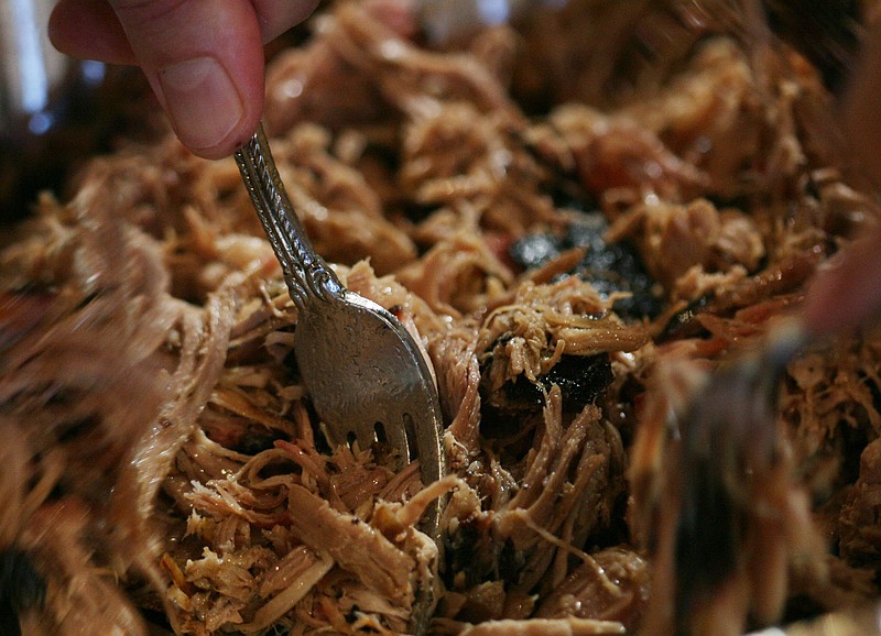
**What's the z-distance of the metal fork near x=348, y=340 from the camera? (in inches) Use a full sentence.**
From the lens, the metal fork near x=348, y=340 is about 8.1 in away.

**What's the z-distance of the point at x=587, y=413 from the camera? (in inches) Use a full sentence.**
From the lens, the point at x=587, y=413 is about 8.1 in away.

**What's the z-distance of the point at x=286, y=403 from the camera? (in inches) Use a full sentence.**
From the lens, the point at x=286, y=403 is about 8.5 in away.

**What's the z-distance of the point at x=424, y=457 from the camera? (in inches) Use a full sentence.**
From the lens, the point at x=424, y=457 is about 8.0 in away.

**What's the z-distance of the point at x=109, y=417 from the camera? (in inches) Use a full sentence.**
From the lens, the point at x=109, y=417 is about 7.9 in away.

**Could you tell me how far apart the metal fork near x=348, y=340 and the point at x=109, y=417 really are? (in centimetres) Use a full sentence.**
Going straight from the metal fork near x=348, y=340 to the point at x=109, y=417 covers 4.3 cm.

